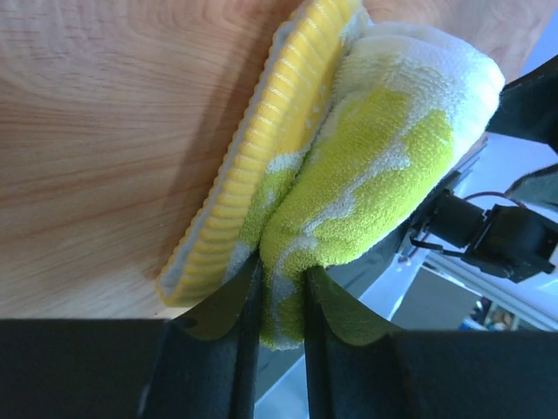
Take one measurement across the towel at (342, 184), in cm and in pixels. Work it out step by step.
True size ≈ 6.5 cm
Edges: (237, 134), (407, 216)
Size in the image = √((407 - 237)² + (216 - 134)²) = 189 px
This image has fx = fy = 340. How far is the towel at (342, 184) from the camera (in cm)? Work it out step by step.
Distance = focal length × true size / size in the image = 340 × 6.5 / 189 = 11.7 cm
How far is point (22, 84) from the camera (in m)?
0.06
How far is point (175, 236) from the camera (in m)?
0.12
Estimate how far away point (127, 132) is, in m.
0.08
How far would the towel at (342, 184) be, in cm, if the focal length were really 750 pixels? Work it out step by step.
Distance = focal length × true size / size in the image = 750 × 6.5 / 189 = 25.8 cm
